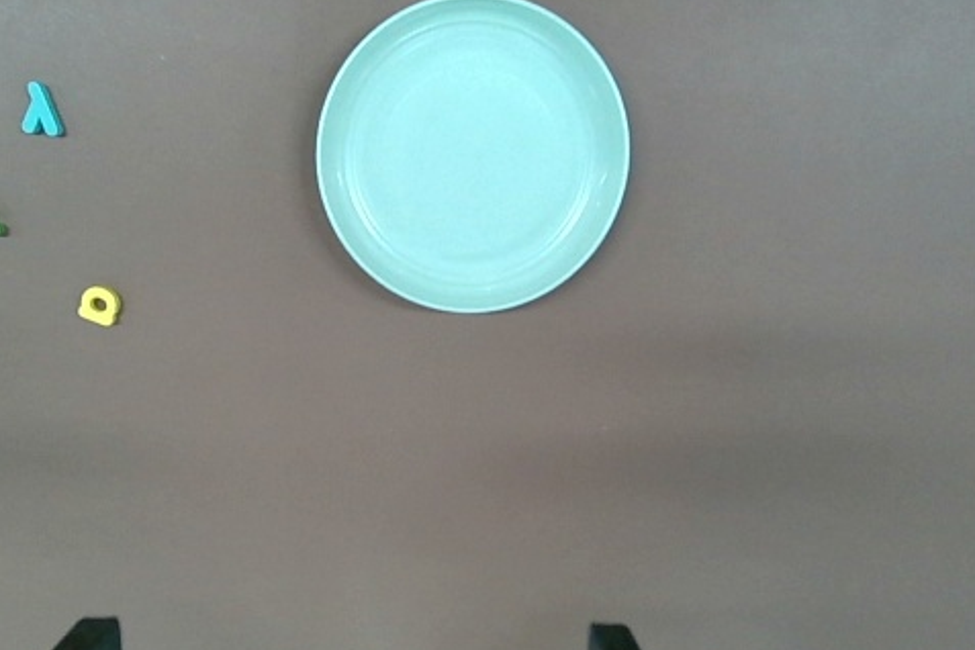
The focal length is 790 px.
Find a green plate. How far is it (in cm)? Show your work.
Pixel: (475, 140)
Edges: (317, 152), (628, 152)
Size in pixels = 628 - 317 = 311 px
Physical size ≈ 19.7 cm
Depth = focal length * physical size / size in pixels = 790 * 19.7 / 311 = 50.0 cm
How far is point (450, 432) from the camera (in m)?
0.580
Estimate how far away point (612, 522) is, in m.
0.599
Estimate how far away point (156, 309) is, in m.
0.556
